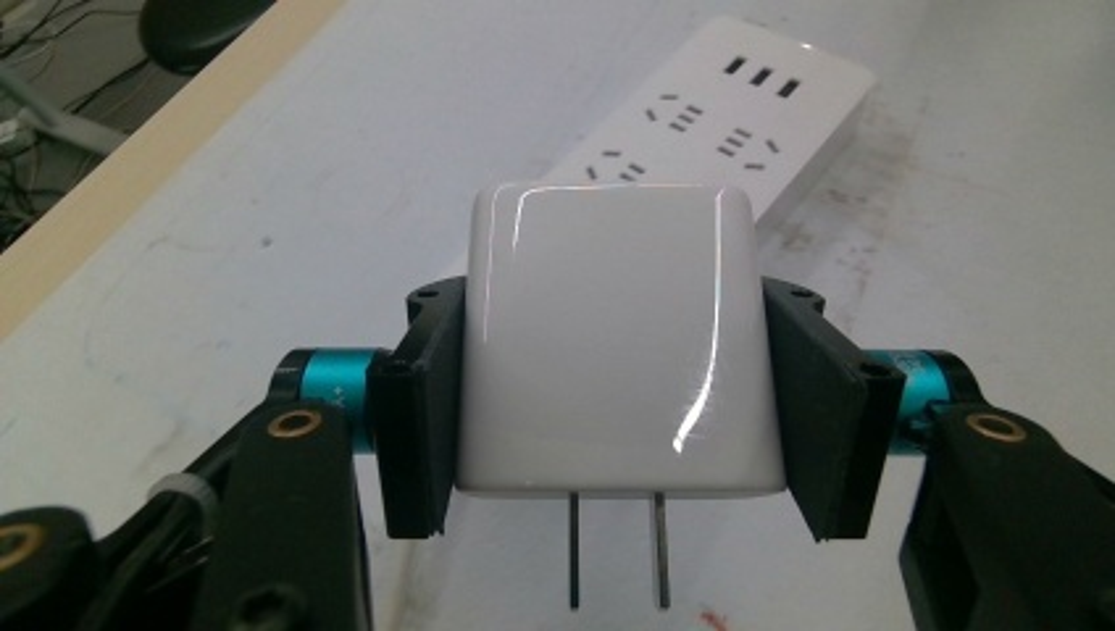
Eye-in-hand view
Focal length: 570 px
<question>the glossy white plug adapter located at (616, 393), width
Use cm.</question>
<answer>4.8 centimetres</answer>
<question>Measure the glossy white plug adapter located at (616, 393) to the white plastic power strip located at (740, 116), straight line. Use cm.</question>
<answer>I get 20.3 centimetres.</answer>
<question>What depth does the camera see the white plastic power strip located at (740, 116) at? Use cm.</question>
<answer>It's roughly 25.1 centimetres from the lens.</answer>
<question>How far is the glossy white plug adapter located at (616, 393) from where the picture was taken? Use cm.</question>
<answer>The glossy white plug adapter located at (616, 393) sits about 8.9 centimetres away.</answer>
